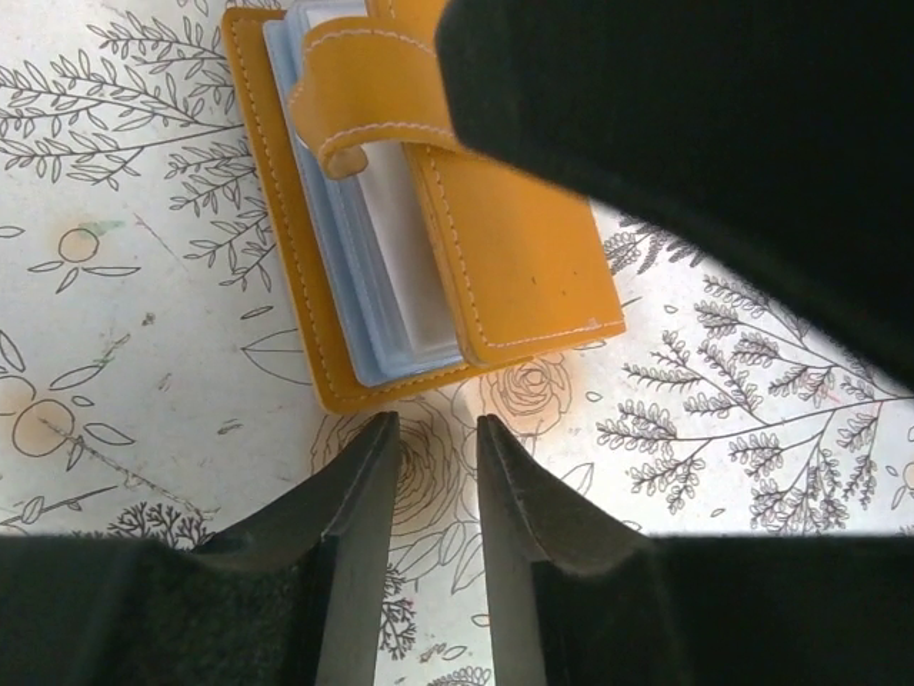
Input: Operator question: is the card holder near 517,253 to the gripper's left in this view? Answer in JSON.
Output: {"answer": false}
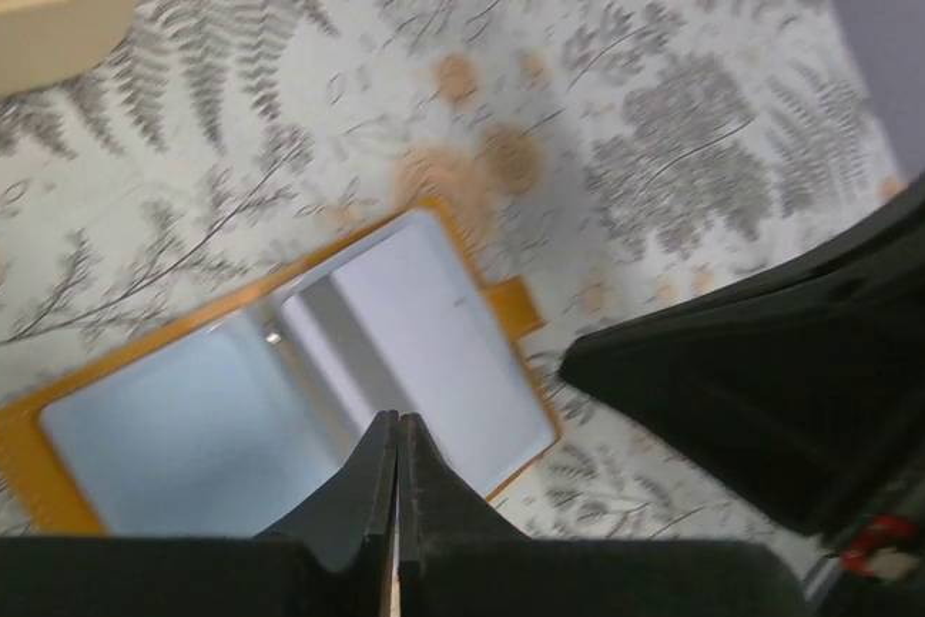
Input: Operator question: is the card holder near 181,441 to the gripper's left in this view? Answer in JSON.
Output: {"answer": true}
